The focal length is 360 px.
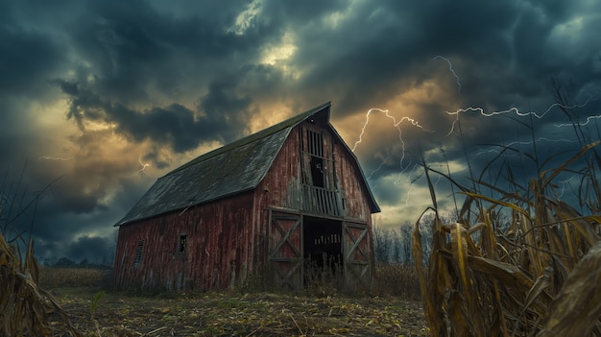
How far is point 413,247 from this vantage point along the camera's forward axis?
1673 millimetres

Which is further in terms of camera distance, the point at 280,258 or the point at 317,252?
the point at 317,252

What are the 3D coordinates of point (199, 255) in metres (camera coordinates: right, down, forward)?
(-3.83, 3.30, 13.69)

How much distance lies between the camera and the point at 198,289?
13102 millimetres

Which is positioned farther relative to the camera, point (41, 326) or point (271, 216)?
point (271, 216)

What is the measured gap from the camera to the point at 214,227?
13.4 metres

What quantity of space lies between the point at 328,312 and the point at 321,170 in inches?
361

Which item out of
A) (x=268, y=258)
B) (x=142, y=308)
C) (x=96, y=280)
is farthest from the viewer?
(x=96, y=280)

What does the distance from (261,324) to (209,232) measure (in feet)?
29.8

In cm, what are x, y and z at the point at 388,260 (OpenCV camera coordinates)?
(757, 795, 3125)

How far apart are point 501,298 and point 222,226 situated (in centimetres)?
1232

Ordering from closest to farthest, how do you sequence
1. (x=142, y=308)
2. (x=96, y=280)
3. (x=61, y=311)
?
(x=61, y=311)
(x=142, y=308)
(x=96, y=280)

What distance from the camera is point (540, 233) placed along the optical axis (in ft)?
5.03

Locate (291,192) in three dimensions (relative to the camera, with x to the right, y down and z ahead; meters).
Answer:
(-0.34, 0.91, 13.68)

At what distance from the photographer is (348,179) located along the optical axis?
15.9m

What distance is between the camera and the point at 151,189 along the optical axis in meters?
21.7

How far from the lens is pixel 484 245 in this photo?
1.58 meters

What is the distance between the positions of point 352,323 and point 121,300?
8.17 metres

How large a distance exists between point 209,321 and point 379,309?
11.9ft

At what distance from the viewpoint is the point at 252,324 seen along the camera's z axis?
5.04 metres

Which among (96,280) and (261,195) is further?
(96,280)

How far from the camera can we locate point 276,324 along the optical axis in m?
5.00

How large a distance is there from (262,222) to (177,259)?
15.8ft
